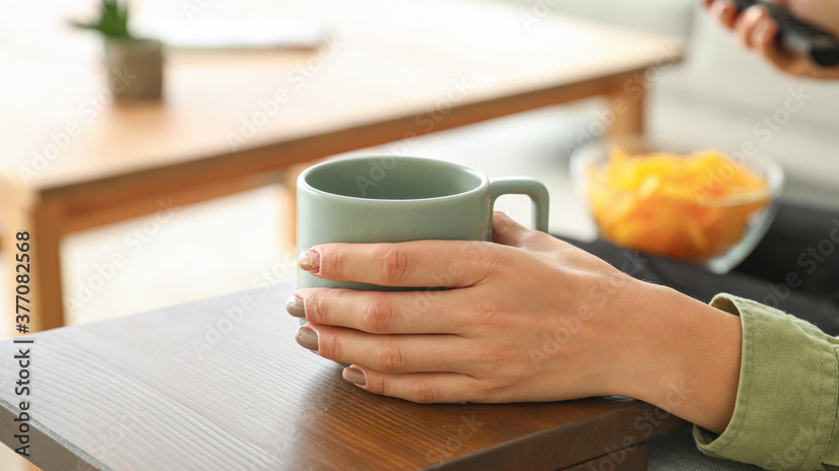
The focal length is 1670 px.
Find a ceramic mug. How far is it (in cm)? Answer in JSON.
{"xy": [400, 204], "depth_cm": 82.9}
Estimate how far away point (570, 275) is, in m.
0.842
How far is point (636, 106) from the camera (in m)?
1.846
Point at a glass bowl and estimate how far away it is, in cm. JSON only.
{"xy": [679, 199], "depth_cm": 119.2}
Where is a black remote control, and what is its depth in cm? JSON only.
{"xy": [784, 18], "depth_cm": 136.6}
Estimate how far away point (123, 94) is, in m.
1.477
